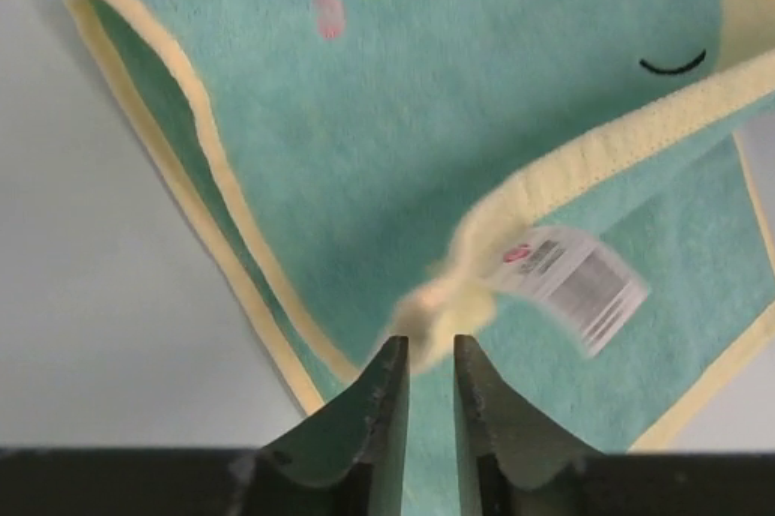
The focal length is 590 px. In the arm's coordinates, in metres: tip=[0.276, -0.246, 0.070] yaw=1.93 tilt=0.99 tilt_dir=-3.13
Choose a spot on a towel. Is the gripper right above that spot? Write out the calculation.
Towel: at (362, 98)
Going straight down, the gripper lands at: (352, 333)
Offset right in the image ≈ 0.004 m
Offset up in the image ≈ 0.081 m
Image right, in the arm's axes = (cos(yaw), sin(yaw)) = (cos(1.93), sin(1.93)) = (-0.352, 0.936)
Image up, in the arm's axes = (-sin(yaw), cos(yaw)) = (-0.936, -0.352)
Move = offset right * image right + offset up * image up = 0.004 * (-0.352, 0.936) + 0.081 * (-0.936, -0.352) = (-0.077, -0.025) m
Target = tip + move = (0.276, -0.246) + (-0.077, -0.025) = (0.199, -0.271) m
Distance to move = sqrt((-0.077)^2 + (-0.025)^2) = 0.081 m
Lined up (within 0.02 m)? 0.081 >= 0.02, so no
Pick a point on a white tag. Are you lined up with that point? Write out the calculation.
White tag: at (559, 269)
Going straight down, the gripper lands at: (352, 333)
Offset right in the image ≈ 0.049 m
Offset up in the image ≈ 0.020 m
Image right, in the arm's axes = (cos(yaw), sin(yaw)) = (cos(1.93), sin(1.93)) = (-0.352, 0.936)
Image up, in the arm's axes = (-sin(yaw), cos(yaw)) = (-0.936, -0.352)
Move = offset right * image right + offset up * image up = 0.049 * (-0.352, 0.936) + 0.020 * (-0.936, -0.352) = (-0.036, 0.039) m
Target = tip + move = (0.276, -0.246) + (-0.036, 0.039) = (0.240, -0.207) m
Distance to move = sqrt((-0.036)^2 + 0.039^2) = 0.053 m
Lined up (within 0.02 m)? 0.053 >= 0.02, so no
